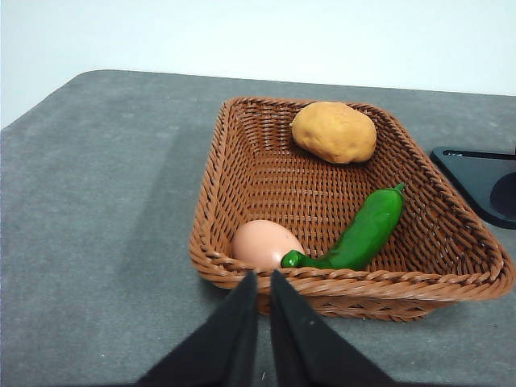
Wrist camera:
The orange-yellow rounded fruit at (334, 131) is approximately 6cm in width.
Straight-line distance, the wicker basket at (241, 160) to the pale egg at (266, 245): 15cm.
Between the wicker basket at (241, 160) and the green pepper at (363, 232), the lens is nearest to the green pepper.
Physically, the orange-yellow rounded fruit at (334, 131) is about 9cm in length.
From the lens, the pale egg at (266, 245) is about 24cm away.
